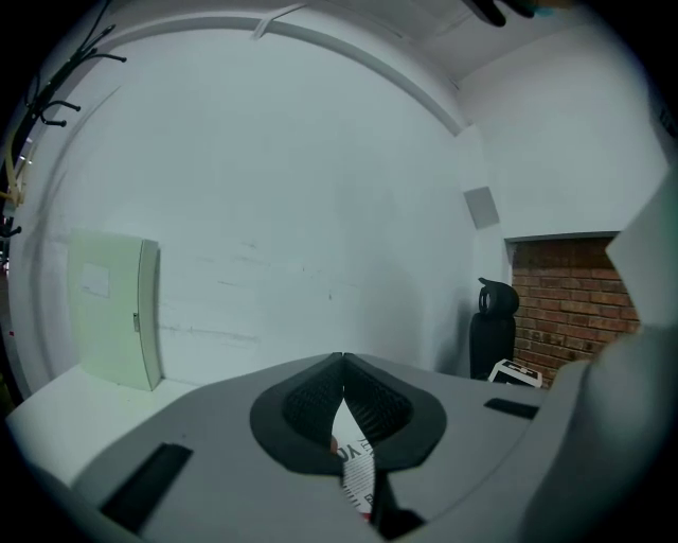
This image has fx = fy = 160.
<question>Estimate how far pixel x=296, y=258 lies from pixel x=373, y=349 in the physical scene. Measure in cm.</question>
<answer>35.0 centimetres.</answer>
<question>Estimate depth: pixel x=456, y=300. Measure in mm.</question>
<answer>677 millimetres.</answer>
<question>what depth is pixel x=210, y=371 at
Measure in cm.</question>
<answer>27.2 centimetres.</answer>
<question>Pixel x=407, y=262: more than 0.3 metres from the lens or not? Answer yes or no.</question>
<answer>Yes.</answer>
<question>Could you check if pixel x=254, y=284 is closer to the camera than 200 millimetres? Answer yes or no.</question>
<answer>No.</answer>
